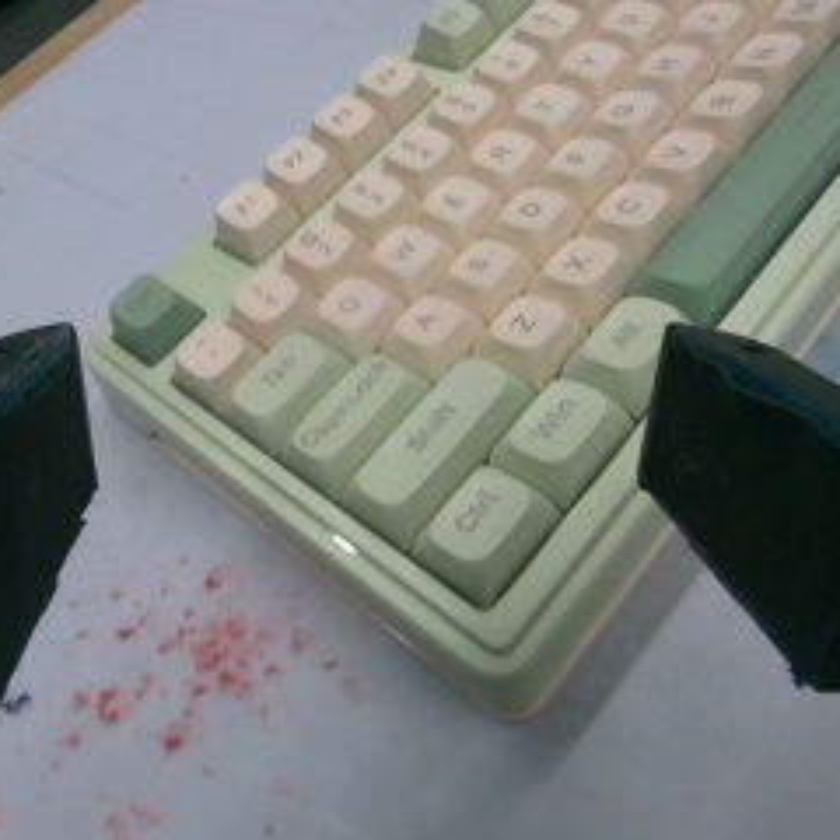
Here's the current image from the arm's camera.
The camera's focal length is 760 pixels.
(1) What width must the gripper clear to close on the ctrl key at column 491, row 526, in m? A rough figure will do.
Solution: 0.02 m
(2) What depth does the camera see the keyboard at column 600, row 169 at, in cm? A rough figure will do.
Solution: 17 cm
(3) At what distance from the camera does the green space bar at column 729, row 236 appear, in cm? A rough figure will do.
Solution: 15 cm
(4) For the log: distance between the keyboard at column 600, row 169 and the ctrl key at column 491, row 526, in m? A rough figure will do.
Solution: 0.09 m
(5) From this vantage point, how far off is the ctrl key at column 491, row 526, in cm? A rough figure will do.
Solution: 13 cm
